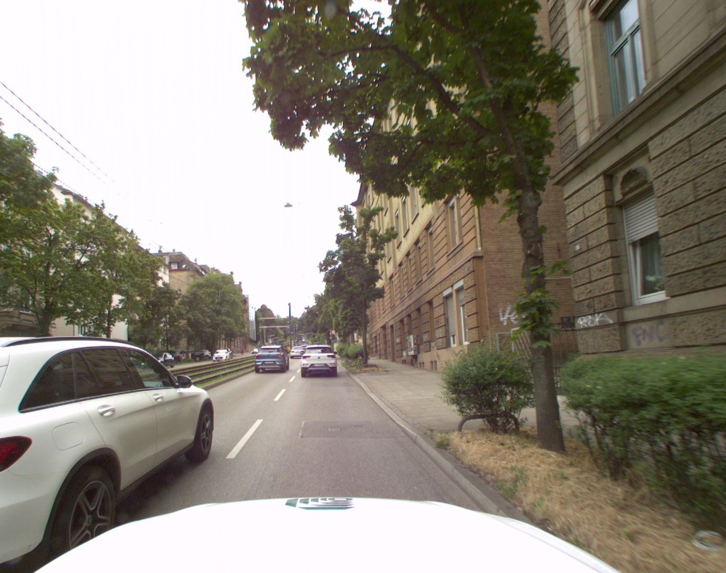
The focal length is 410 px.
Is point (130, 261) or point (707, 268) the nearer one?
point (707, 268)

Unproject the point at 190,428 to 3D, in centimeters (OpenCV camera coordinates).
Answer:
(-213, 172, 468)

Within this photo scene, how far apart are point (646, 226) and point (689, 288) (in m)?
1.60

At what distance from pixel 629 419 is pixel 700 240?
186 inches

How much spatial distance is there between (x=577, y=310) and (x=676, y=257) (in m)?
2.39

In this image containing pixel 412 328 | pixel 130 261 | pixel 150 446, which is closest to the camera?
pixel 150 446

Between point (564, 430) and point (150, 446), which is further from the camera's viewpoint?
point (564, 430)

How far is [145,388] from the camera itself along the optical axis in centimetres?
387

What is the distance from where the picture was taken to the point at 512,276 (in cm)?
1386

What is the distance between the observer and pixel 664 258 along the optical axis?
687cm

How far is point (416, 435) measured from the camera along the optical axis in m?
6.14

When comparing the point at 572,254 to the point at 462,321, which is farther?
the point at 462,321

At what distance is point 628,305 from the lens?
7840 millimetres

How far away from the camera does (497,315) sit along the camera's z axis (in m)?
13.6

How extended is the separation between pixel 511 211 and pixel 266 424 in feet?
18.3

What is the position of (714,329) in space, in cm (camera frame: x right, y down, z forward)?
(460, 61, 605)

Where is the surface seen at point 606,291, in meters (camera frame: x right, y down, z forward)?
(4.33, 0.14, 8.09)

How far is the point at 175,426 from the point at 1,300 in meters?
26.2

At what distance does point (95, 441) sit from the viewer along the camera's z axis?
2.65 metres

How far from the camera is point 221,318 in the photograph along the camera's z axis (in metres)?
61.4

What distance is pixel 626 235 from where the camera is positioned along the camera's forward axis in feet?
26.5

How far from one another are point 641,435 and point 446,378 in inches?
128

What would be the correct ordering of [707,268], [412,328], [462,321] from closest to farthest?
1. [707,268]
2. [462,321]
3. [412,328]
